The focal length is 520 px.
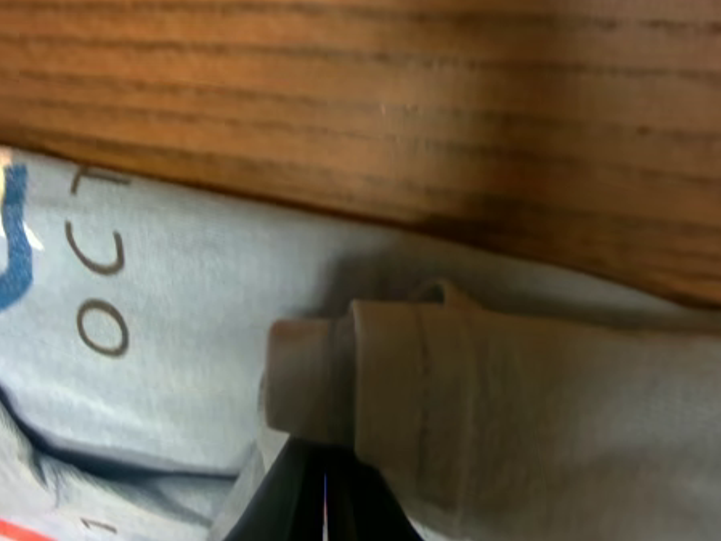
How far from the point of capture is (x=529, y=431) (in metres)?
0.094

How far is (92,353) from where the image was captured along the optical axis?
0.392 ft

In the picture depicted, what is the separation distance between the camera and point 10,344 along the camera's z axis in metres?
0.124

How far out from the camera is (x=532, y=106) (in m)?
0.097

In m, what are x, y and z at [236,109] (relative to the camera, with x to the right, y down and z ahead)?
(-0.027, -0.034, 0.109)

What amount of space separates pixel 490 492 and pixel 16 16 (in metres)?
0.141

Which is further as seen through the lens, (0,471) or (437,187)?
(0,471)

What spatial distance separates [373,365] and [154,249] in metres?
0.057

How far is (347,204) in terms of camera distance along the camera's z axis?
111mm

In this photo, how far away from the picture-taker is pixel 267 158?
4.38 inches

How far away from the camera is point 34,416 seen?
5.14 inches

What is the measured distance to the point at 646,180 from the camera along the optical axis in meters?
0.098

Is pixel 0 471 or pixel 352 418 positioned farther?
pixel 0 471

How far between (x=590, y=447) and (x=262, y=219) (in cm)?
7.6

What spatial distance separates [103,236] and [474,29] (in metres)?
0.087

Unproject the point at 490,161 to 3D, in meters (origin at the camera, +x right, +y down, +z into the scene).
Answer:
(0.025, -0.021, 0.102)

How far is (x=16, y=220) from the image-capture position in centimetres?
11.4

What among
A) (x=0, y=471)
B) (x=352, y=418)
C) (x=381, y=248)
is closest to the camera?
(x=352, y=418)

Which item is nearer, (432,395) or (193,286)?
(432,395)

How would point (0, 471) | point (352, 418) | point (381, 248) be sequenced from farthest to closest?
point (0, 471)
point (381, 248)
point (352, 418)

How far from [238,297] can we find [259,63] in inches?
1.94

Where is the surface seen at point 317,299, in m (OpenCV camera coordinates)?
(-0.009, 0.006, 0.111)

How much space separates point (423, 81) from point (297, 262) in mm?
44
